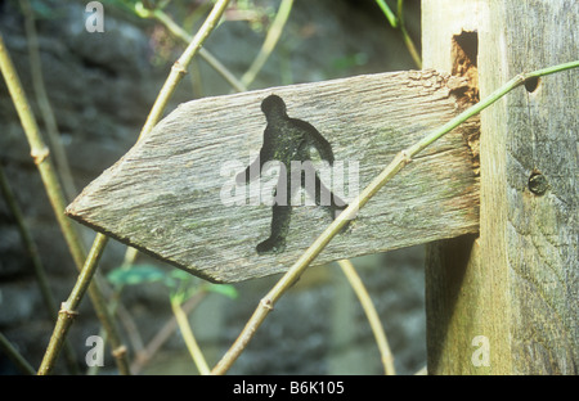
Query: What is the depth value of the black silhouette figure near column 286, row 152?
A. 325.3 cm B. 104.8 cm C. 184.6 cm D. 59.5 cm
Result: D. 59.5 cm
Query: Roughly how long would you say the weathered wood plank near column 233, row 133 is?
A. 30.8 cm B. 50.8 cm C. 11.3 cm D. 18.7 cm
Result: A. 30.8 cm
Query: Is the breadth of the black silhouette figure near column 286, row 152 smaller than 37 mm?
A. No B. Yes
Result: A. No
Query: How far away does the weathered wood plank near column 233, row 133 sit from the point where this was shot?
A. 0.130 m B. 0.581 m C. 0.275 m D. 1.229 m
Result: B. 0.581 m
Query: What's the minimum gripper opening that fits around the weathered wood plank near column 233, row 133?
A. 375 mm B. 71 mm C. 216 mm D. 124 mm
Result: D. 124 mm
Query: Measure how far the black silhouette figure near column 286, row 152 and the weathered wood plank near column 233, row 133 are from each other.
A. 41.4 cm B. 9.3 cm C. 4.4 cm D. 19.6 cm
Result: C. 4.4 cm
